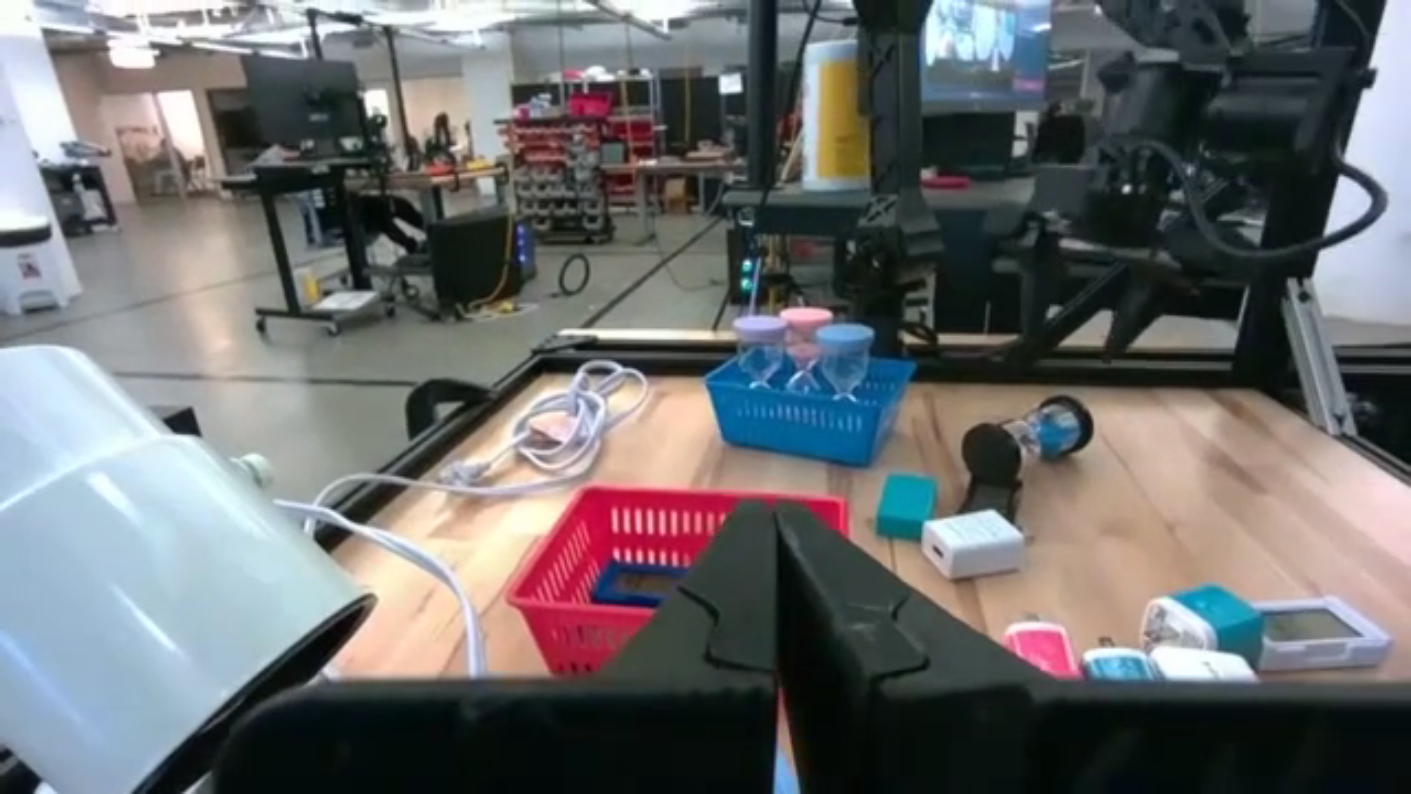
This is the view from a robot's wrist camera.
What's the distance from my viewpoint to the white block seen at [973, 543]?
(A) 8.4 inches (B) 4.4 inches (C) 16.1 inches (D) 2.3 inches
(C) 16.1 inches
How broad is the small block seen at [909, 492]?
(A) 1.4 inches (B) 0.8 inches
(A) 1.4 inches
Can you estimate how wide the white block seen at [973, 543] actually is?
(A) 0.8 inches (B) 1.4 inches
(B) 1.4 inches
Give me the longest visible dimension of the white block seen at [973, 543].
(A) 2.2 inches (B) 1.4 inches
(A) 2.2 inches
